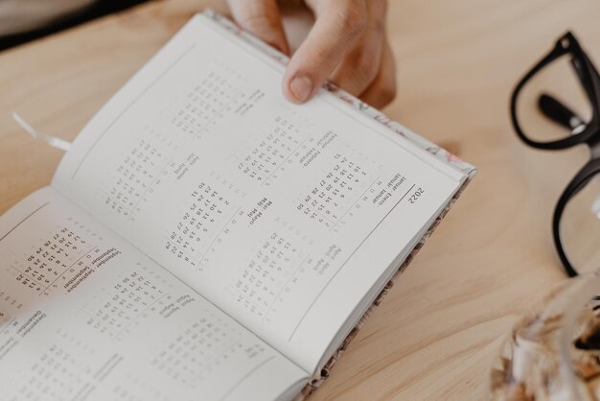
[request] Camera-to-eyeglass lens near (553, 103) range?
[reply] approximately 60 cm
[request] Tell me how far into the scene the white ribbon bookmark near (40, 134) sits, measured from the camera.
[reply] approximately 55 cm
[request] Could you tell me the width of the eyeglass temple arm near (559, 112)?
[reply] approximately 1 cm
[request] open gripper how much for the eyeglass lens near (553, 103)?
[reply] approximately 5 cm
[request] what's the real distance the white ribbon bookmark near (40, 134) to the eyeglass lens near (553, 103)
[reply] approximately 28 cm
